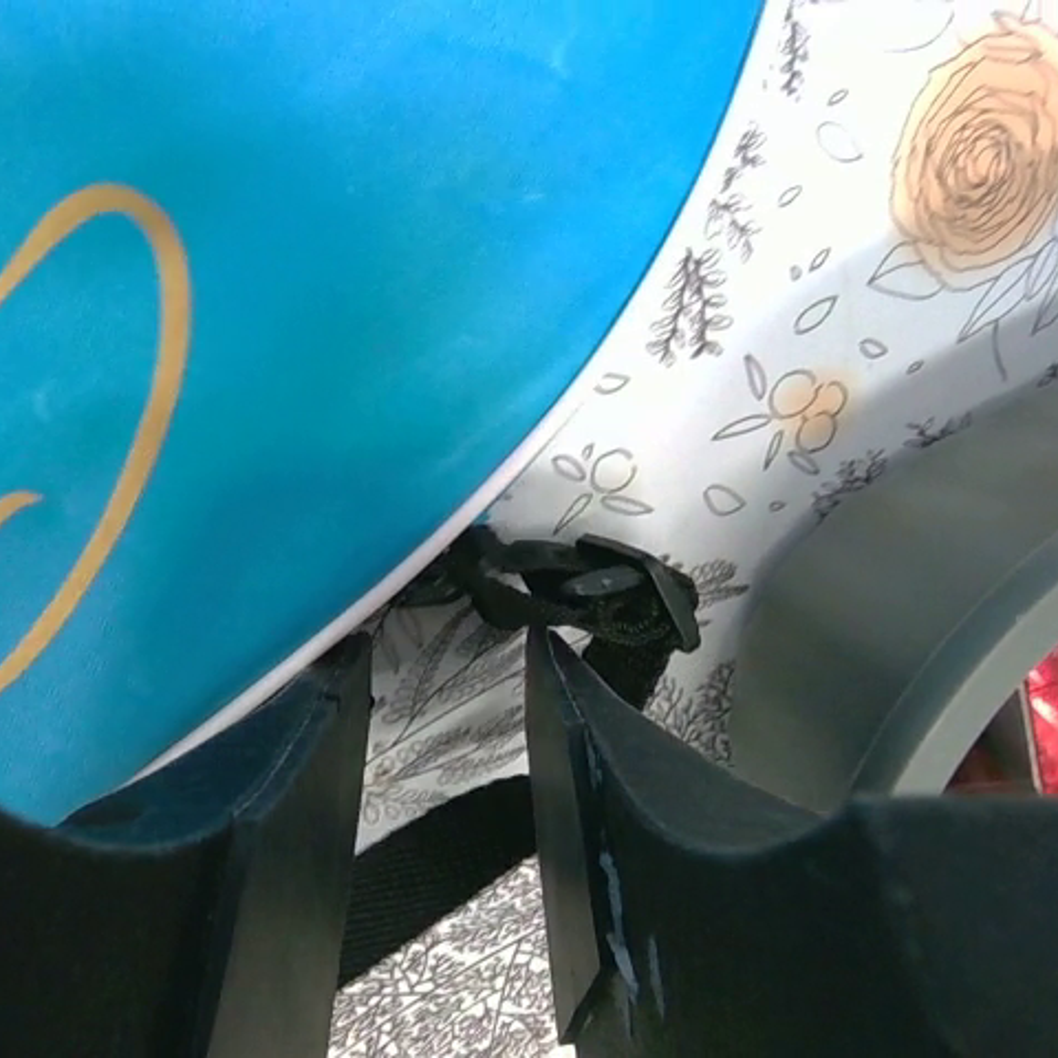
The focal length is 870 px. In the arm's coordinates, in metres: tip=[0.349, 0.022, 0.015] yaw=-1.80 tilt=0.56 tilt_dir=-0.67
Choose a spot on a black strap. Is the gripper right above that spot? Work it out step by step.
Black strap: pixel (596, 585)
Spot straight below the gripper: (435, 632)
Error right in the image ≈ 0.025 m
Error up in the image ≈ 0.012 m
Image right, in the arm's axes = (cos(yaw), sin(yaw)) = (cos(-1.80), sin(-1.80)) = (-0.227, -0.974)
Image up, in the arm's axes = (-sin(yaw), cos(yaw)) = (0.974, -0.227)
Move = error right × image right + error up × image up = 0.025 × (-0.227, -0.974) + 0.012 × (0.974, -0.227) = (0.006, -0.027) m
New position = tip + move = (0.349, 0.022) + (0.006, -0.027) = (0.355, -0.005) m
Distance to move = √(0.006² + (-0.027)²) = 0.028 m
Lined up (within 0.02 m)? 0.028 ≥ 0.02, so no
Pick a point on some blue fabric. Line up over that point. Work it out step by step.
Blue fabric: pixel (419, 197)
Spot straight below the gripper: (435, 632)
Error right in the image ≈ -0.004 m
Error up in the image ≈ 0.073 m
Image right, in the arm's axes = (cos(yaw), sin(yaw)) = (cos(-1.80), sin(-1.80)) = (-0.227, -0.974)
Image up, in the arm's axes = (-sin(yaw), cos(yaw)) = (0.974, -0.227)
Move = error right × image right + error up × image up = -0.004 × (-0.227, -0.974) + 0.073 × (0.974, -0.227) = (0.072, -0.013) m
New position = tip + move = (0.349, 0.022) + (0.072, -0.013) = (0.421, 0.009) m
Distance to move = √(0.072² + (-0.013)²) = 0.073 m
Lined up already (within 0.02 m)? 0.073 ≥ 0.02, so no
